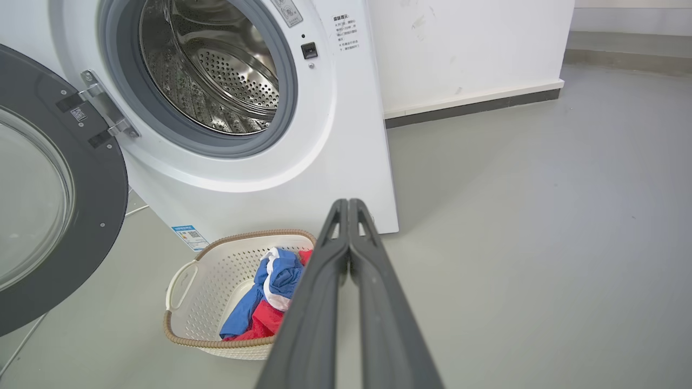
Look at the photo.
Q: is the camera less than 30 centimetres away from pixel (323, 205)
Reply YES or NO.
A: NO
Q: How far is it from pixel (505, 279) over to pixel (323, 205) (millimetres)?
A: About 431 millimetres.
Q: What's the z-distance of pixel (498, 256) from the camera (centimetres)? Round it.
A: Roughly 61 centimetres from the viewpoint.
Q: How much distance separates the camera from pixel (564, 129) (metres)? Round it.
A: 0.88 metres, roughly.
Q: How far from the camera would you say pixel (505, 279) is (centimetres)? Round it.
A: The camera is 57 centimetres from pixel (505, 279).
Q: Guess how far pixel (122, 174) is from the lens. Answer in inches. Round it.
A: Maybe 21 inches.
